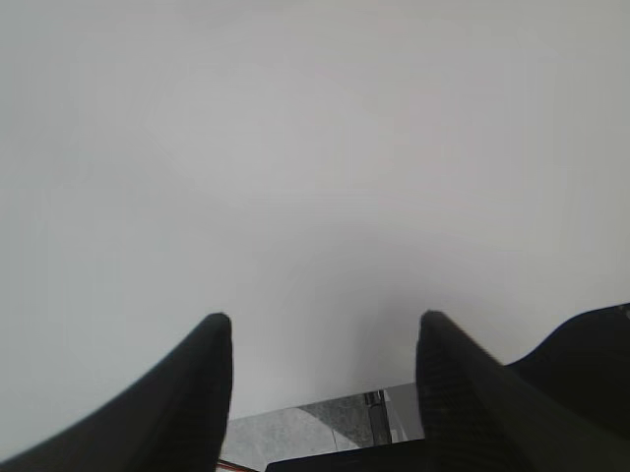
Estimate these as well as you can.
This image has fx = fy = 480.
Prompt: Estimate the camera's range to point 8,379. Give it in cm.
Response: About 34.9 cm.

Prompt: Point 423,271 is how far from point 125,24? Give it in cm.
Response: Straight line: 26.9 cm.

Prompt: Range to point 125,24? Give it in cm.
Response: 34.1 cm or so.

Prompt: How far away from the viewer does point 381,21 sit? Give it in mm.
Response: 332 mm.

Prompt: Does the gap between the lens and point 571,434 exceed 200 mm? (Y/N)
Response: N

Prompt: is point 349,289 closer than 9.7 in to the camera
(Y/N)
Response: N

